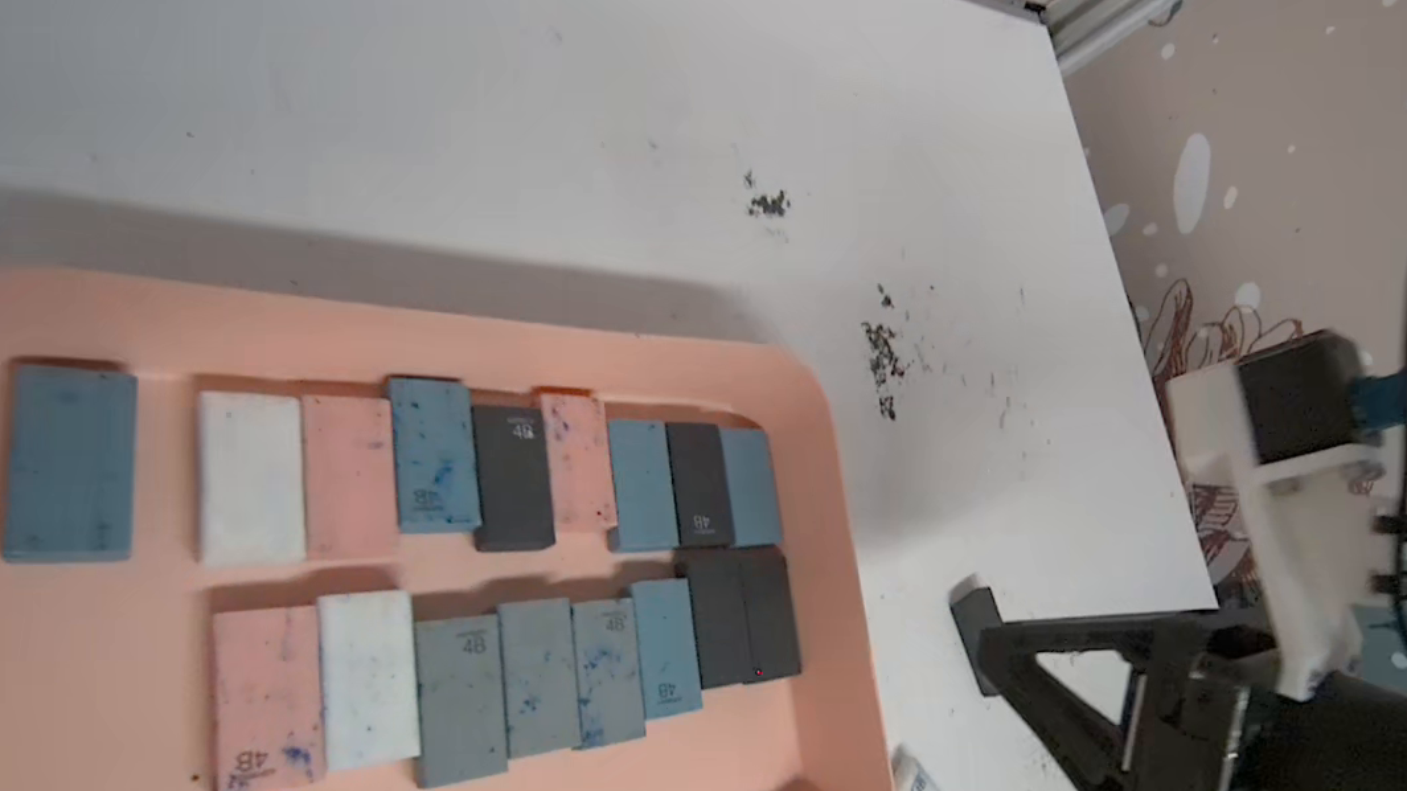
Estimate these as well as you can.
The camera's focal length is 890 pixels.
How long is it, the speckled blue eraser @ column 73, row 423? Use centimeters.
4.5 centimetres

Estimate how far from the lens the speckled pink eraser @ column 266, row 671 is. Use centimeters.
23.5 centimetres

I need to know which is nearer the camera, the black eraser @ column 513, row 467 or the speckled blue eraser @ column 73, row 423.
the speckled blue eraser

